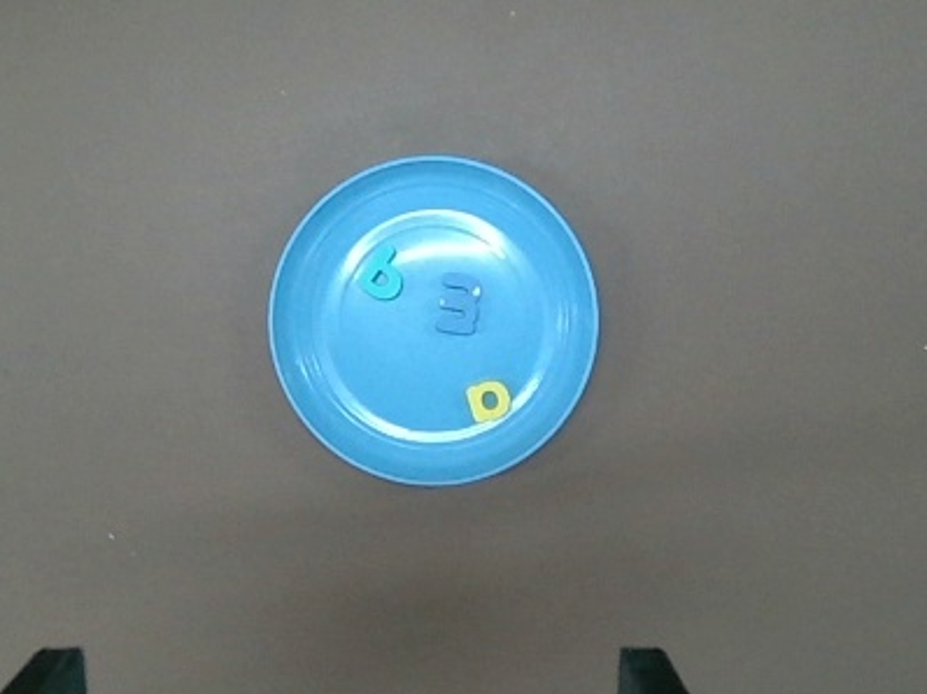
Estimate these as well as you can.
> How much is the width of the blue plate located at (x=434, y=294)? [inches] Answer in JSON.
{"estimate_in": 7.7}
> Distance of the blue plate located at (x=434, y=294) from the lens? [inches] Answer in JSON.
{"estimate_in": 21.9}
